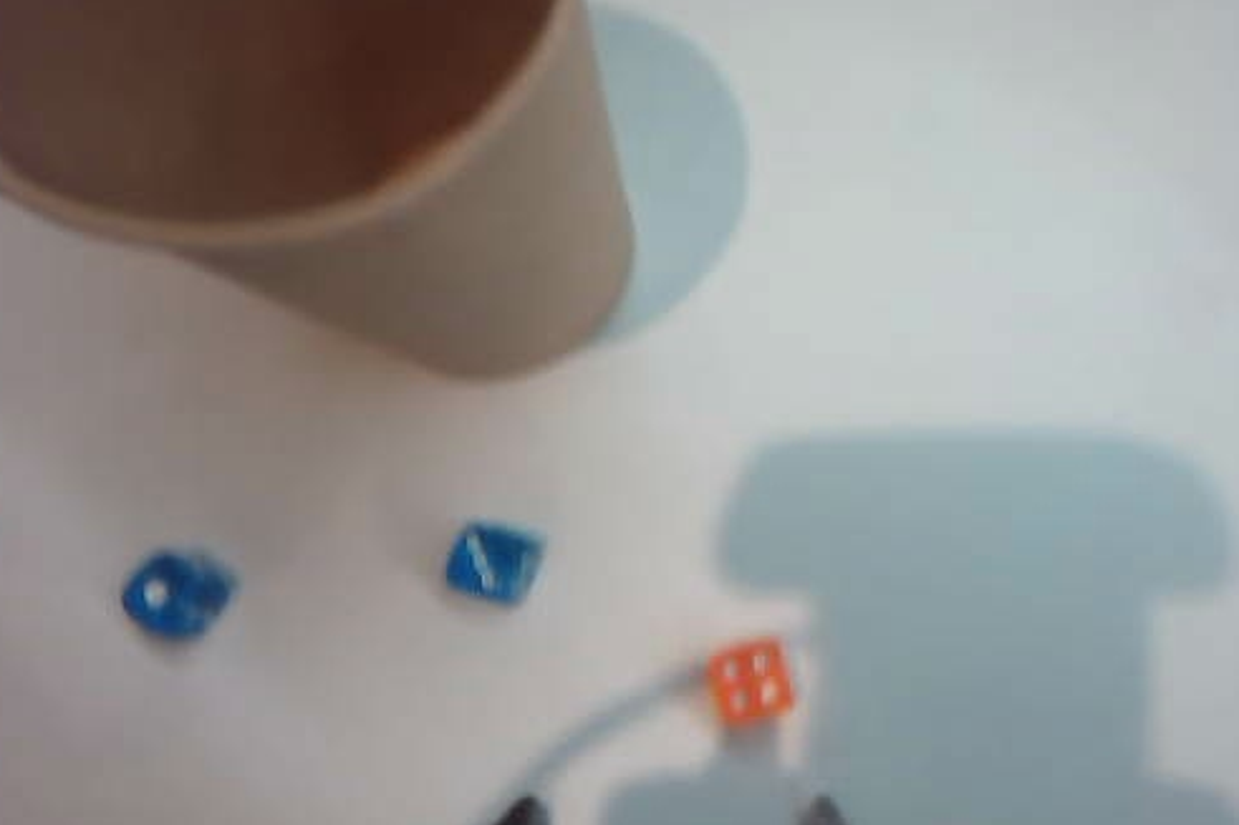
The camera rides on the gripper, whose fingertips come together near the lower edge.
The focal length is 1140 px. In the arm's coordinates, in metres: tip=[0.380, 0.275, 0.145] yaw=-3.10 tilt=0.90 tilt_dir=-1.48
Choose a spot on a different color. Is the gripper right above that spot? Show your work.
Different color: at (753, 687)
Where the gripper would land: (769, 785)
Error right in the image: about -0.001 m
Error up in the image: about 0.014 m
Image right, in the arm's axes = (cos(yaw), sin(yaw)) = (cos(-3.10), sin(-3.10)) = (-0.999, -0.042)
Image up, in the arm's axes = (-sin(yaw), cos(yaw)) = (0.042, -0.999)
Move = error right * image right + error up * image up = -0.001 * (-0.999, -0.042) + 0.014 * (0.042, -0.999) = (0.002, -0.014) m
Target = tip + move = (0.380, 0.275) + (0.002, -0.014) = (0.382, 0.261) m
Distance to move = sqrt(0.002^2 + (-0.014)^2) = 0.014 m
Lined up (within 0.02 m)? 0.014 < 0.02, so yes
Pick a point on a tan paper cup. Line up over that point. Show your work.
Tan paper cup: at (316, 76)
Where the gripper would land: (769, 785)
Error right in the image: about -0.076 m
Error up in the image: about 0.110 m
Image right, in the arm's axes = (cos(yaw), sin(yaw)) = (cos(-3.10), sin(-3.10)) = (-0.999, -0.042)
Image up, in the arm's axes = (-sin(yaw), cos(yaw)) = (0.042, -0.999)
Move = error right * image right + error up * image up = -0.076 * (-0.999, -0.042) + 0.110 * (0.042, -0.999) = (0.081, -0.107) m
Target = tip + move = (0.380, 0.275) + (0.081, -0.107) = (0.461, 0.168) m
Distance to move = sqrt(0.081^2 + (-0.107)^2) = 0.134 m
Already lined up (within 0.02 m)? 0.134 >= 0.02, so no
